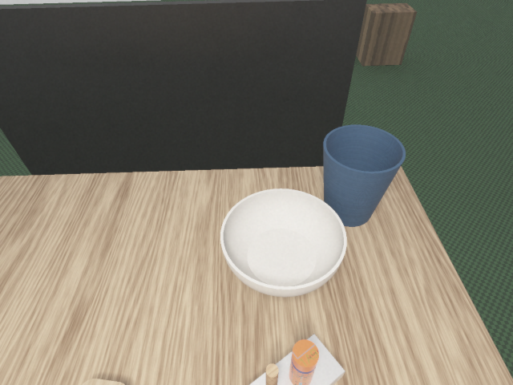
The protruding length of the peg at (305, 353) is 52mm.
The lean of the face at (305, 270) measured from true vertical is 90 deg.
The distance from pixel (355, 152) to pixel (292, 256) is 156mm.
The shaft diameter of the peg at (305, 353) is 20mm.
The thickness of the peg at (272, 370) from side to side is 9mm.
